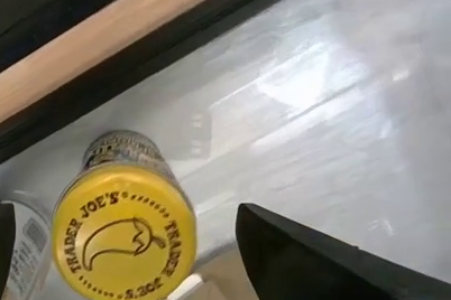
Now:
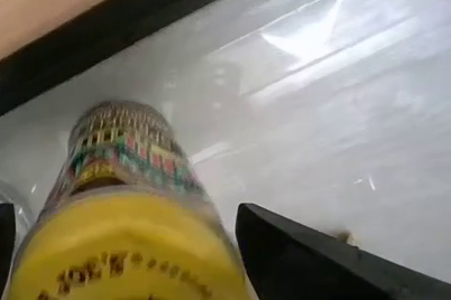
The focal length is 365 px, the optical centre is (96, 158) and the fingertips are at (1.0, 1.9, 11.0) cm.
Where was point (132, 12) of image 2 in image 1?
[127, 65]
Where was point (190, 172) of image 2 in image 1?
[166, 170]
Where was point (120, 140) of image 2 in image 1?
[117, 148]
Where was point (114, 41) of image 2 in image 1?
[114, 87]
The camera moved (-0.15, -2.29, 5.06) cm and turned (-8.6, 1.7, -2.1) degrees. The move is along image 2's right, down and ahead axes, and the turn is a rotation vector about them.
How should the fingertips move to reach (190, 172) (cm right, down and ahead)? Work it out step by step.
Same point in image 1: (166, 170)
Lens distortion: small
Without the rotation = (166, 170) rotated by (8.6, -1.7, 2.1) degrees = (156, 117)
Disparity in y = 117 - 172 = -55 px
Pixels from centre = 117 - 158 = -41 px
Depth = (focal length · move down - pixels from centre · move ahead) / disparity = (365 · (-2.29) - (-41) · 5.06) / (-55) = (-835.85 - (-207.46)) / (-55) = -628.39 / (-55) = 11.4 cm
Right of the camera = (x - centre x) · depth / focal length = (190 - 96) · 11.4 / 365 = 2.9 cm
Down from the camera = (y - centre y) · depth / focal length = (172 - 158) · 11.4 / 365 = 0.4 cm
From the fingertips = (right, down, depth) - fingertips = (2.9, 0.4, 11.4) - (1.0, 1.9, 11.0) = (1.9, -1.5, 0.4) cm
Would the fingertips close on that exact spot? maybe
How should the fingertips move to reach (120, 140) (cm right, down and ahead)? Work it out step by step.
Same point in image 1: (117, 148)
Lens distortion: small
Without the rotation = (117, 148) rotated by (8.6, -1.7, 2.1) degrees = (108, 93)
Disparity in y = 93 - 140 = -47 px
Pixels from centre = 93 - 158 = -65 px
Depth = (focal length · move down - pixels from centre · move ahead) / disparity = (365 · (-2.29) - (-65) · 5.06) / (-47) = (-835.85 - (-328.9)) / (-47) = -506.95 / (-47) = 10.8 cm
Right of the camera = (x - centre x) · depth / focal length = (120 - 96) · 10.8 / 365 = 0.7 cm
Down from the camera = (y - centre y) · depth / focal length = (140 - 158) · 10.8 / 365 = -0.5 cm
From the fingertips = (right, down, depth) - fingertips = (0.7, -0.5, 10.8) - (1.0, 1.9, 11.0) = (-0.3, -2.4, -0.2) cm
Would the fingertips close on that exact spot? no
